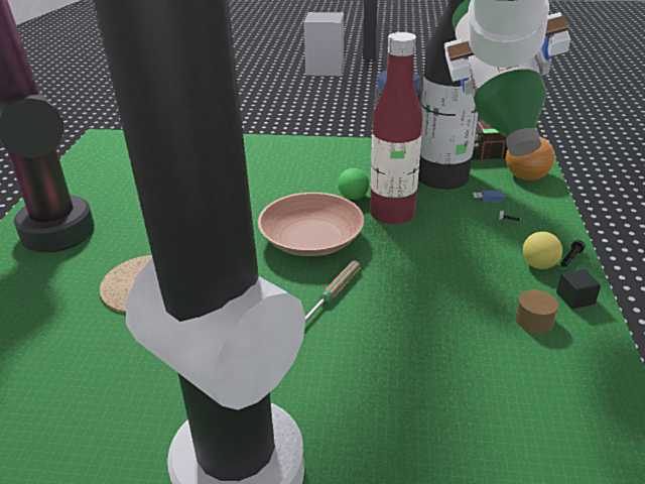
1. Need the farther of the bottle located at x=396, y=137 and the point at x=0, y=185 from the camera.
the point at x=0, y=185
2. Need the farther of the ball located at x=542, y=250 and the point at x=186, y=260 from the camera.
the ball located at x=542, y=250
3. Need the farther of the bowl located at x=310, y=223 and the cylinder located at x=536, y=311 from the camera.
the bowl
